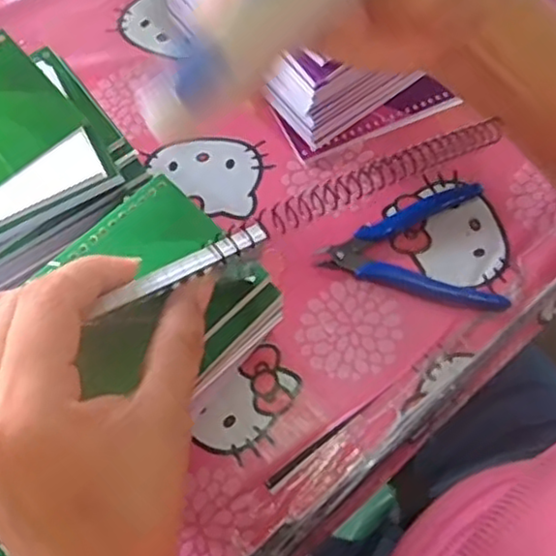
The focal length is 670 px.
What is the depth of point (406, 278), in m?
0.44
